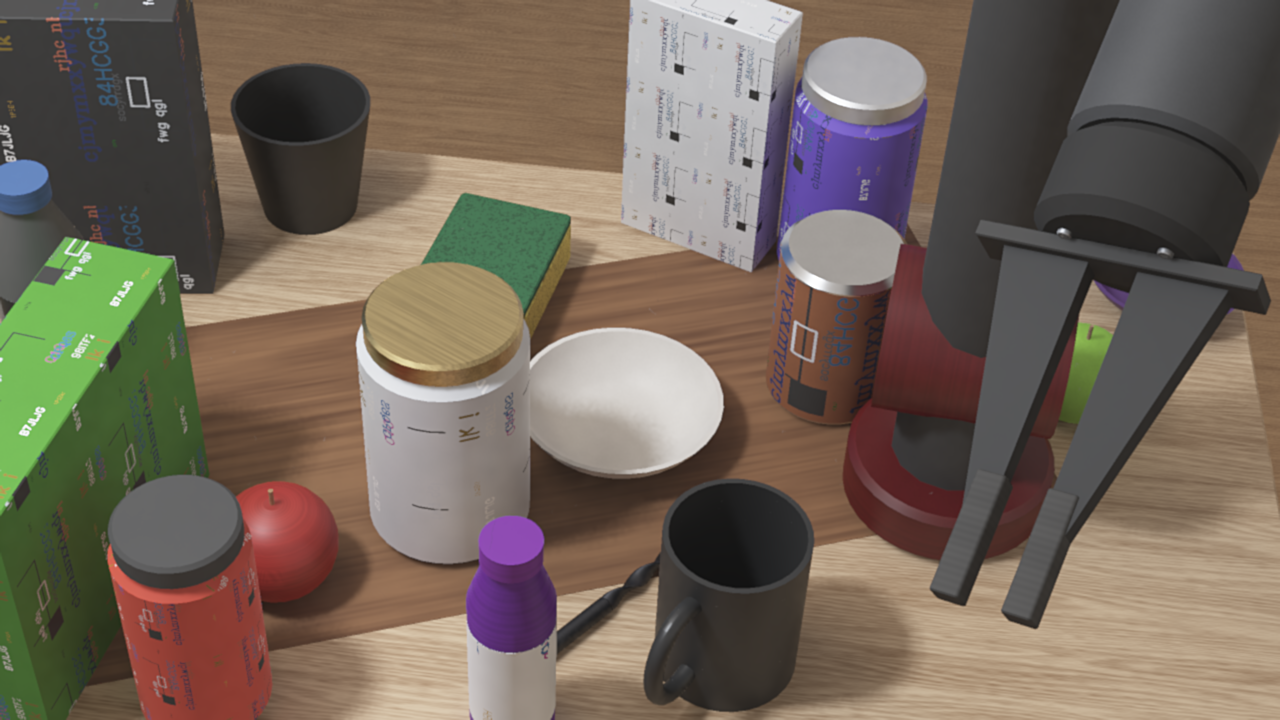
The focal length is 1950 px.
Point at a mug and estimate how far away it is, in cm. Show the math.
Pixel: (722, 624)
Endpoints: (658, 586), (804, 605)
Apparent span = sqrt((804 - 658)**2 + (605 - 586)**2) = 147 px
Actual span ~ 7.3 cm
Depth = focal length * actual span / apparent span = 1950 * 7.3 / 147 = 96.8 cm
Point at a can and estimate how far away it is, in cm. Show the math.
Pixel: (830, 314)
Endpoints: (804, 419), (851, 211)
Apparent span = sqrt((851 - 804)**2 + (419 - 211)**2) = 213 px
Actual span ~ 12.5 cm
Depth = focal length * actual span / apparent span = 1950 * 12.5 / 213 = 114.4 cm
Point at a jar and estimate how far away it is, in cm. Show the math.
Pixel: (190, 601)
Endpoints: (119, 611), (259, 591)
Apparent span = sqrt((259 - 119)**2 + (611 - 591)**2) = 141 px
Actual span ~ 6.5 cm
Depth = focal length * actual span / apparent span = 1950 * 6.5 / 141 = 89.9 cm
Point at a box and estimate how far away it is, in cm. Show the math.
Pixel: (709, 123)
Endpoints: (625, 120), (787, 139)
Apparent span = sqrt((787 - 625)**2 + (139 - 120)**2) = 163 px
Actual span ~ 10.3 cm
Depth = focal length * actual span / apparent span = 1950 * 10.3 / 163 = 123.2 cm
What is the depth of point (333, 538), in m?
1.025
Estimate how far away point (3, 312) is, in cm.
107.0
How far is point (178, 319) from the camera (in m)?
1.015
